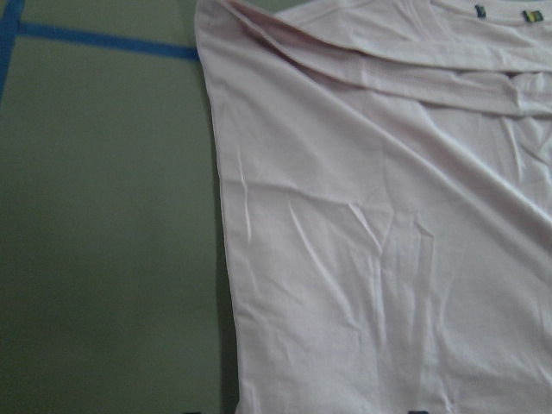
| distance camera to the spot at (422, 226) | 26.6 cm. |
| the spot at (77, 111) distance from viewpoint | 23.7 cm. |
| depth at the spot at (535, 384) | 25.8 cm. |
